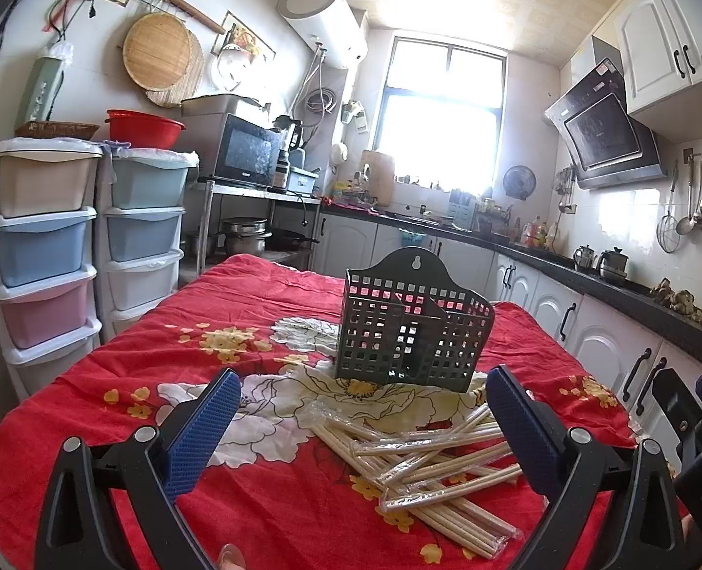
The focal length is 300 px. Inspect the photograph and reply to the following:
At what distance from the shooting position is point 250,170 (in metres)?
1.17

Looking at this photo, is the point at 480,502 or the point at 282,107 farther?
the point at 282,107

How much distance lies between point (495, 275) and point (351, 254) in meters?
1.00

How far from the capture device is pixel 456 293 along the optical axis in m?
0.39

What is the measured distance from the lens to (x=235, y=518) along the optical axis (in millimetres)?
139

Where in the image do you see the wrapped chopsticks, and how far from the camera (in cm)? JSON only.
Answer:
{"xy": [436, 460], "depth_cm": 22.7}

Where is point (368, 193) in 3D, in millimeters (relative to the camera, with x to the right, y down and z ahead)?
(144, -761, 2432)

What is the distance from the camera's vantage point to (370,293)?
38.4cm

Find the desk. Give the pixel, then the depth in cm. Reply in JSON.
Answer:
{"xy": [130, 365], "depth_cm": 26.4}

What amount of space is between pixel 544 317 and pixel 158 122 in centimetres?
149.4

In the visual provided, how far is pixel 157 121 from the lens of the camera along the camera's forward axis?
68.5 cm

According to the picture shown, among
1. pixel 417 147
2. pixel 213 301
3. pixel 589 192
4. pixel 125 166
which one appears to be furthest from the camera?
pixel 417 147

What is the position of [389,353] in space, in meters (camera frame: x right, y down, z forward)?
(0.043, 0.077, 0.331)

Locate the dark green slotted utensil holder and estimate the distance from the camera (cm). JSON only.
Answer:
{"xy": [410, 332], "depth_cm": 33.6}

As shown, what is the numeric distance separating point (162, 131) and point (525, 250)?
172.4 cm

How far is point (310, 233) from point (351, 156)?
0.89 m

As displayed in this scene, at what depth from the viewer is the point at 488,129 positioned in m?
2.29

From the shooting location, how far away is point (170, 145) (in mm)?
805

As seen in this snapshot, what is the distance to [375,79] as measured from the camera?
234.9 centimetres

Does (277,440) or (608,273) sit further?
(608,273)
